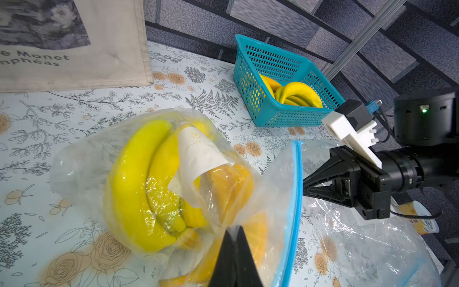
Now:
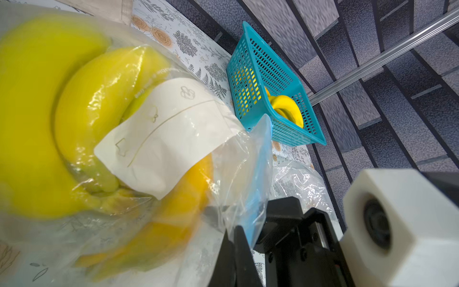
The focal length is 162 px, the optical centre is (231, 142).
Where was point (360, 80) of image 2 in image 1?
[380, 29]
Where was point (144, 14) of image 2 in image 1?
[159, 67]
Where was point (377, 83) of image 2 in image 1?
[402, 25]
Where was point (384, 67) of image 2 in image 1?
[406, 4]
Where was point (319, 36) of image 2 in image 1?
[316, 9]
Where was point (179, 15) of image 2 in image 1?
[185, 53]
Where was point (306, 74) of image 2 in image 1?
[315, 50]
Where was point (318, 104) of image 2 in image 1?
[340, 72]
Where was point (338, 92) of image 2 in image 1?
[358, 52]
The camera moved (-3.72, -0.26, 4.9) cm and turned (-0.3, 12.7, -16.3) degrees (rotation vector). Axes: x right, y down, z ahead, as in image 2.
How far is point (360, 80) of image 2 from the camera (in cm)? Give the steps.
Match in image 1: (380, 29)
Lens distortion: small, but non-square pixels can throw off triangulation
Depth by eye ~ 69.5 cm
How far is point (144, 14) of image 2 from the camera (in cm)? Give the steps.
Match in image 1: (159, 67)
Lens distortion: small, but non-square pixels can throw off triangulation
Depth by eye ~ 30.4 cm
